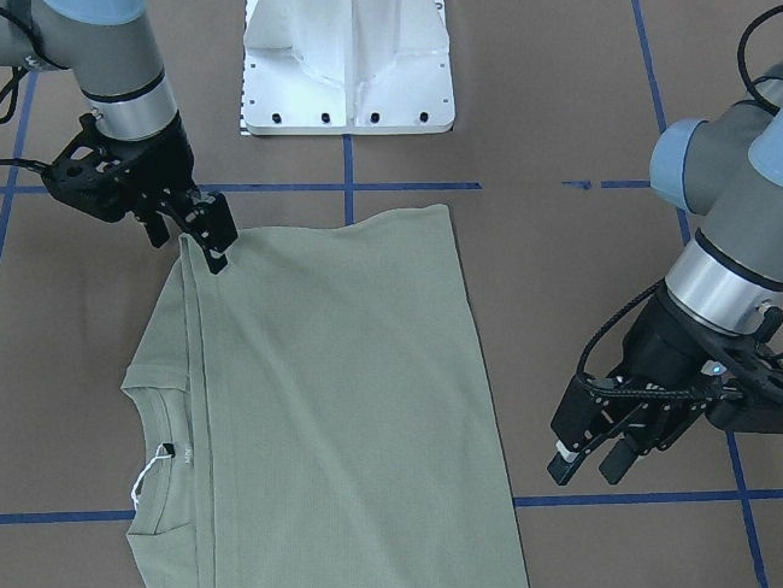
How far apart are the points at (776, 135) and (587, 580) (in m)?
0.447
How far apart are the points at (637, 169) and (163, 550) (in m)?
0.708
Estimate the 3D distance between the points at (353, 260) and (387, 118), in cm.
21.8
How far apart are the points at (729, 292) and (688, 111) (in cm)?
59.9
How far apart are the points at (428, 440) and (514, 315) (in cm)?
18.6
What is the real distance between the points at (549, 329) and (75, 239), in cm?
55.4
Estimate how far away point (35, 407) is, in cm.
86.0
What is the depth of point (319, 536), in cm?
81.1
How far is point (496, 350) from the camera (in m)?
0.914
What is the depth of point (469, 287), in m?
0.946
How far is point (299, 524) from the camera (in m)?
0.816
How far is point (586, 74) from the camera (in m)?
1.095
